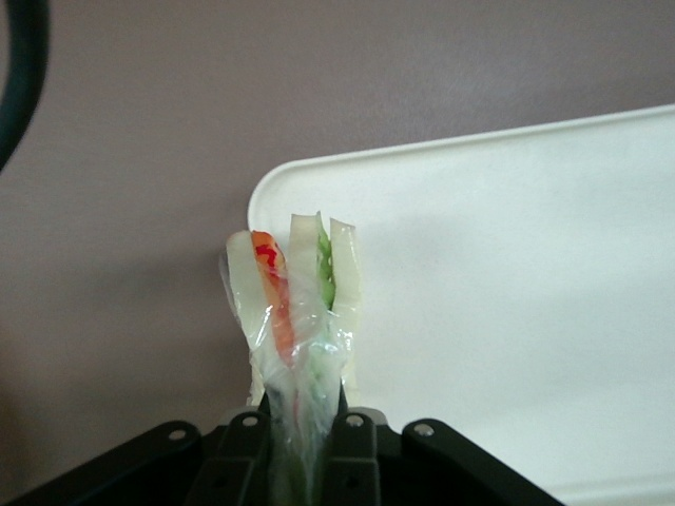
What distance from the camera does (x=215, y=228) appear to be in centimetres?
25.9

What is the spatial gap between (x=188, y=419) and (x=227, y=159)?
0.179m

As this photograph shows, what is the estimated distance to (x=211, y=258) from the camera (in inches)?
10.35

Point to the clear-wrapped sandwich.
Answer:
(292,307)

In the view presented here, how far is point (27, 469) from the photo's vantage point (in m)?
0.292

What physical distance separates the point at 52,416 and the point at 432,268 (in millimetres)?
282

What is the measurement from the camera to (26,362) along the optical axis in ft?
0.910

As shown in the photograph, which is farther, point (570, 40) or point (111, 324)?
point (111, 324)

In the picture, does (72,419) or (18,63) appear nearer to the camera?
(18,63)

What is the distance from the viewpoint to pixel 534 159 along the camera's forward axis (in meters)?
0.248

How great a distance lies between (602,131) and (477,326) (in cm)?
14.1

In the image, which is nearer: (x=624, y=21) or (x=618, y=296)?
(x=624, y=21)

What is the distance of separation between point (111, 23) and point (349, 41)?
14.1cm

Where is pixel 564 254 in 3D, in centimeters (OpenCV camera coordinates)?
(14.2, -0.3, 25.8)

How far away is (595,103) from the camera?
0.797 feet

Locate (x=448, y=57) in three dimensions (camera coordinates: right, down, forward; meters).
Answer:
(0.064, -0.119, 0.240)

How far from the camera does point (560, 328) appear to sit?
26.7 centimetres

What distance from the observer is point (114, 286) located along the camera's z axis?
0.267m
